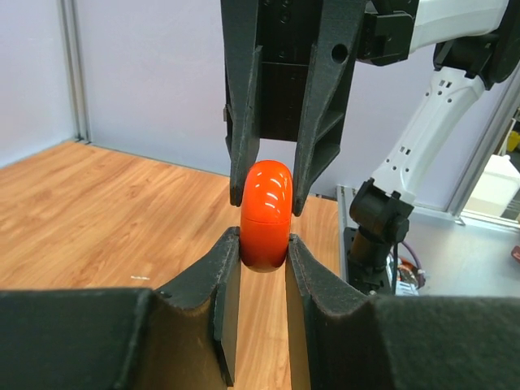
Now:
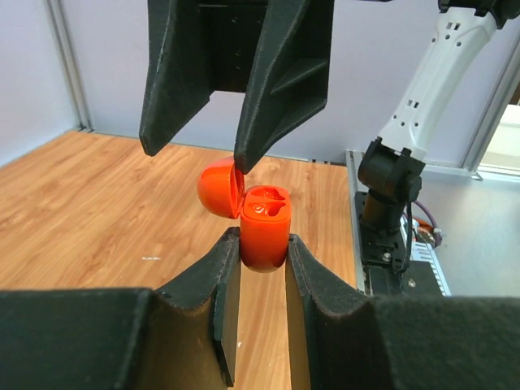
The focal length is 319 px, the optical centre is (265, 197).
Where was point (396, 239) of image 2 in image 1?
[382, 277]
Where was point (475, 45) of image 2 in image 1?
[464, 102]
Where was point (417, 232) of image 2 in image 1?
[402, 272]
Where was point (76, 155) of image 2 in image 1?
[72, 166]
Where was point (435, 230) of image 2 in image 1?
[419, 271]
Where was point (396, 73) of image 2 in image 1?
[390, 118]
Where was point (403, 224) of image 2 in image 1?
[389, 263]
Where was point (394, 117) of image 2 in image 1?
[387, 161]
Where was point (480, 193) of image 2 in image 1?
[462, 238]
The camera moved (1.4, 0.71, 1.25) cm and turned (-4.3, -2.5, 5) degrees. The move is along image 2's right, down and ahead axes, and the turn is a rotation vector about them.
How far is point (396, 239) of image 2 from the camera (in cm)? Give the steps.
Match in image 1: (382, 277)
Lens distortion: small
Corrected for the turn = (382, 277) rotated by (4.3, 2.5, -5) degrees = (402, 242)
Shift in x = 402 - 396 = 6 px, too small to triangulate
Estimated depth ≈ 51.3 cm
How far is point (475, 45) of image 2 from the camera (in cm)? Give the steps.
Match in image 1: (464, 102)
Lens distortion: small
Corrected for the turn = (464, 102) rotated by (4.3, 2.5, -5) degrees = (479, 53)
Shift in y = 53 - 45 = 8 px, too small to triangulate
Estimated depth ≈ 39.9 cm
